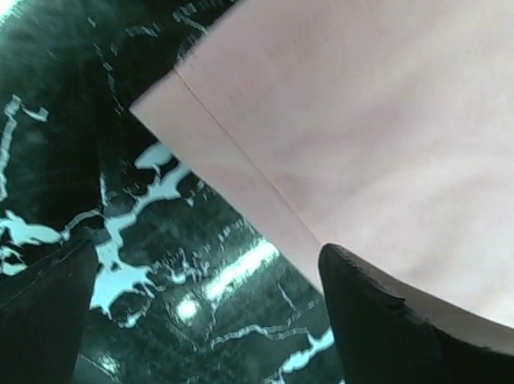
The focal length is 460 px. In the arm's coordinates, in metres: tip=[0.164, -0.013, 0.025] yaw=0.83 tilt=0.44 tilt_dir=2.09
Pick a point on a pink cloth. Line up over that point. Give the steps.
Pink cloth: pixel (382, 107)
Spot straight below the gripper: (200, 230)
Error right in the picture ≈ 0.062 m
Error up in the picture ≈ 0.043 m
Picture right, in the arm's axes = (cos(yaw), sin(yaw)) = (cos(0.83), sin(0.83)) = (0.675, 0.738)
Picture up, in the arm's axes = (-sin(yaw), cos(yaw)) = (-0.738, 0.675)
Move = error right × picture right + error up × picture up = 0.062 × (0.675, 0.738) + 0.043 × (-0.738, 0.675) = (0.010, 0.075) m
Target = tip + move = (0.164, -0.013) + (0.010, 0.075) = (0.174, 0.062) m
Distance to move = √(0.010² + 0.075²) = 0.076 m
Lined up to begin with (within 0.02 m)? 0.076 ≥ 0.02, so no
